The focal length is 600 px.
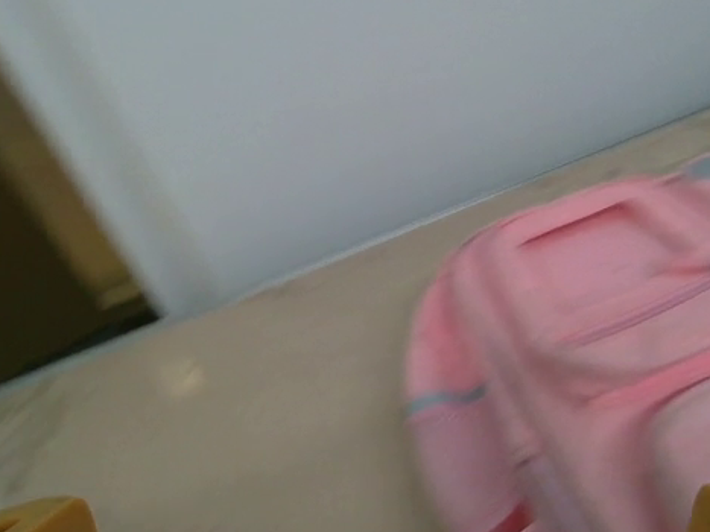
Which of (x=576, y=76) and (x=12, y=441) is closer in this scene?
(x=12, y=441)

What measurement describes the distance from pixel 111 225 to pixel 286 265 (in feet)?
0.560

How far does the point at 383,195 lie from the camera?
0.619 m

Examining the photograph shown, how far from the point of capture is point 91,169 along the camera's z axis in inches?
20.60

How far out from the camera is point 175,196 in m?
0.557

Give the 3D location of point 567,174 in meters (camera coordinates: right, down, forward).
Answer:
(0.206, -0.088, 0.572)

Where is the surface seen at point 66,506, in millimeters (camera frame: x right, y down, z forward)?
(-42, 35, 87)

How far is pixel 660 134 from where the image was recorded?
22.99 inches

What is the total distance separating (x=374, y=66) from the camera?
21.68 inches

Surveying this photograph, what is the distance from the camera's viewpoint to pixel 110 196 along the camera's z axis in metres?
0.539

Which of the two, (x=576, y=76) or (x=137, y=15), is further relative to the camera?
(x=576, y=76)

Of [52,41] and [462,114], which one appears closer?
[52,41]

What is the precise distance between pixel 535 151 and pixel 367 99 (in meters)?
0.205

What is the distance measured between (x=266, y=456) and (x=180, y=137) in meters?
0.289

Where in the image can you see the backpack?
(631, 350)

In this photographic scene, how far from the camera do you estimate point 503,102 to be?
60.8 cm

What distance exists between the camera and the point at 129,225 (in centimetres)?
55.7

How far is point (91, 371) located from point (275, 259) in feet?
0.663
